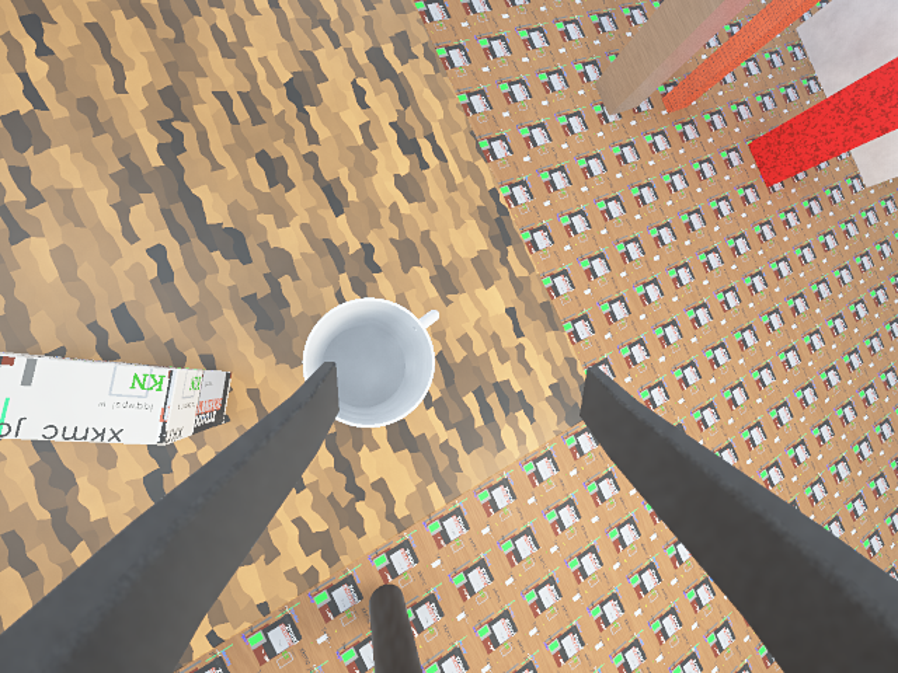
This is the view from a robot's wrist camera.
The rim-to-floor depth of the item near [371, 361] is 12 centimeters.
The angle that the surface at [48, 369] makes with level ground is 0 deg.
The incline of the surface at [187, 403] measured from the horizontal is 90 deg.
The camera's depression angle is 74 deg.
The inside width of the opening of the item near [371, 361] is 9 centimeters.
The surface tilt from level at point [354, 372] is 0 deg.
